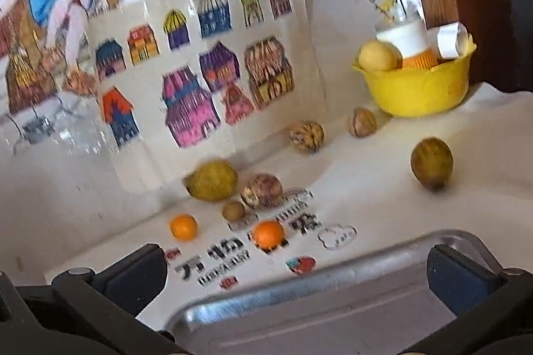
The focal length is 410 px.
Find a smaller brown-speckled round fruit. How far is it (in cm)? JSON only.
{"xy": [362, 123], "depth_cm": 62.7}
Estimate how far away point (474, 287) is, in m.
0.096
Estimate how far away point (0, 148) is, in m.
0.433
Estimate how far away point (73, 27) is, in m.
0.457
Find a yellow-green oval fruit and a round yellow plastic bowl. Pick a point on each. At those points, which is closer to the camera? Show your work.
Yellow-green oval fruit: pixel (431, 157), depth ≈ 44.8 cm
Round yellow plastic bowl: pixel (404, 91), depth ≈ 59.9 cm
Compare the depths: 44.8 < 59.9
Answer: yellow-green oval fruit
